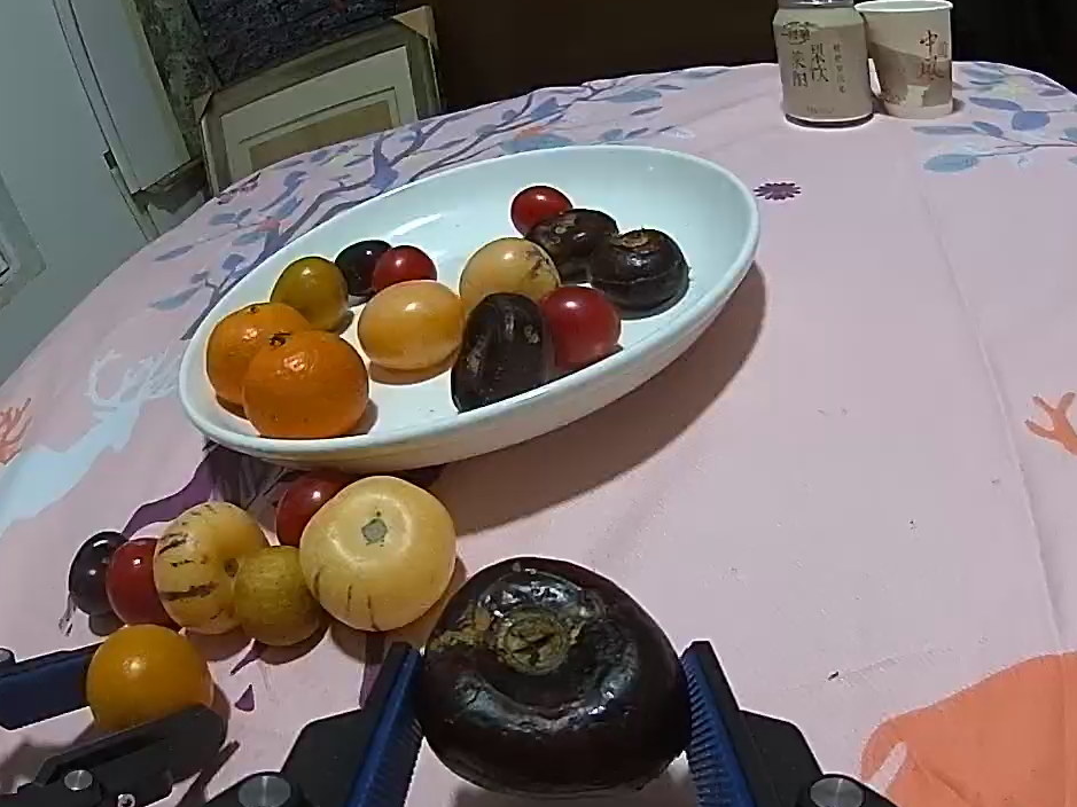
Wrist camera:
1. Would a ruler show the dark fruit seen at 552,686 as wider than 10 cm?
No.
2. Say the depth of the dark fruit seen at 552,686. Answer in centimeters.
Around 11 cm.
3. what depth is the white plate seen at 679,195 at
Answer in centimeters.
Around 31 cm.
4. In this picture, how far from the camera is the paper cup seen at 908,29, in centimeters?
Around 36 cm.
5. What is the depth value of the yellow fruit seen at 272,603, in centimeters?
Around 19 cm.
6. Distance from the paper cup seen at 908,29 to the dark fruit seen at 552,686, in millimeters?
Around 480 mm.
